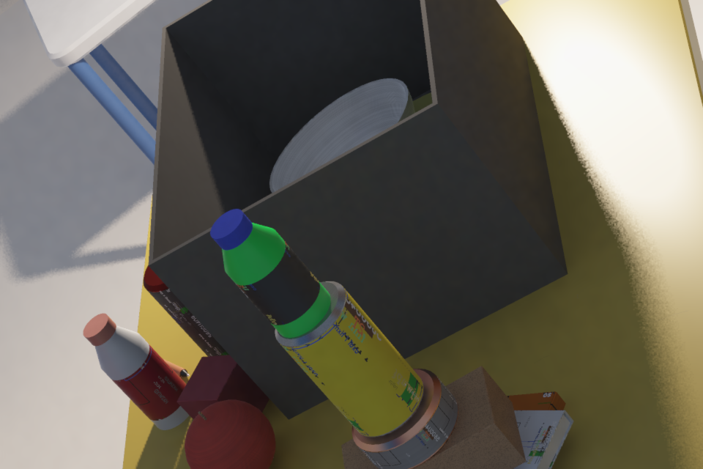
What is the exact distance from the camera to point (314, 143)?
226.3 cm

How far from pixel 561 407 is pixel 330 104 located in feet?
1.776

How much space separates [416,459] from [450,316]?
0.260 m

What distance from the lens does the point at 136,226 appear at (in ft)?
12.982

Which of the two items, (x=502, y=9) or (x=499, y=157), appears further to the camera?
(x=502, y=9)

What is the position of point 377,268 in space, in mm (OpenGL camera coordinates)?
(23, -30, -1955)

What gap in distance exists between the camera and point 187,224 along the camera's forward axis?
2.056m

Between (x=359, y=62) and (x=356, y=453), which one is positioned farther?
(x=359, y=62)

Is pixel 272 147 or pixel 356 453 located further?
pixel 272 147

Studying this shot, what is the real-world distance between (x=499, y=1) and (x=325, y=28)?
5.058 feet

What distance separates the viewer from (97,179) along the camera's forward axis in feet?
13.680

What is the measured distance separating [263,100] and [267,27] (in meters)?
0.089

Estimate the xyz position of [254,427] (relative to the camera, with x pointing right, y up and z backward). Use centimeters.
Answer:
(-8.7, -17.3, -198.4)

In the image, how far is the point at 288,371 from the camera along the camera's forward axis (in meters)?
2.022

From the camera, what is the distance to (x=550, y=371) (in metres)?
1.887

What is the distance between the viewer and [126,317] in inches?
147.86

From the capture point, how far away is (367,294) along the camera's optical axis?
1971mm

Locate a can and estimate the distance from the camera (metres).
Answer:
(356, 367), 1.711 metres
